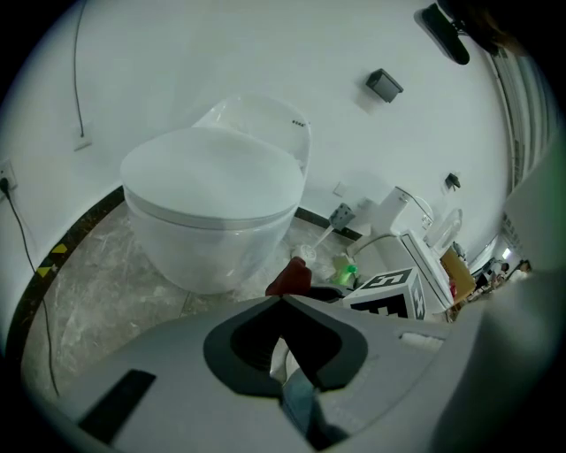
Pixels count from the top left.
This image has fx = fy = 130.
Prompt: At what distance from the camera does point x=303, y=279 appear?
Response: 215 millimetres

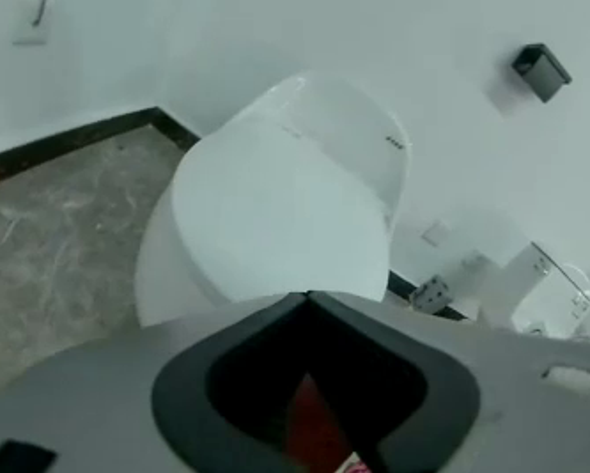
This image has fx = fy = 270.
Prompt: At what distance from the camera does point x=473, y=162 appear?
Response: 840 millimetres

